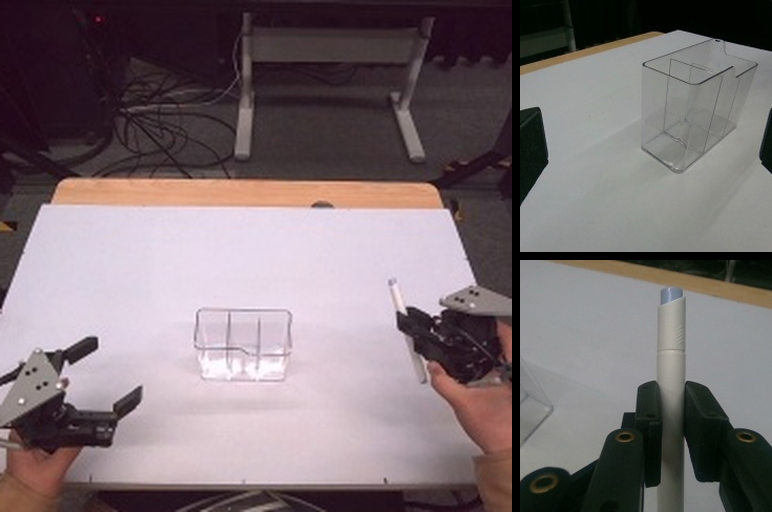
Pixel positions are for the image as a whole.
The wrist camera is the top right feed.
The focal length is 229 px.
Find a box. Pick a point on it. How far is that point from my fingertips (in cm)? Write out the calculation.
Where the fingertips would meet: pixel (656, 130), depth ≈ 11.2 cm
Box: pixel (692, 107), depth ≈ 19.0 cm
Ahead = object depth - fingertip depth = 19.0 - 11.2 = 7.8 cm
Right of the fingertips ≈ 3.7 cm
Down from the fingertips ≈ -1.7 cm
Total distance = √(ahead² + right² + down²) = √(7.8² + 3.7² + (-1.7)²) = 8.8 cm
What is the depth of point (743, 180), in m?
0.231
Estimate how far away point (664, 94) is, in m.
0.204
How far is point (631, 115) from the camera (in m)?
0.327
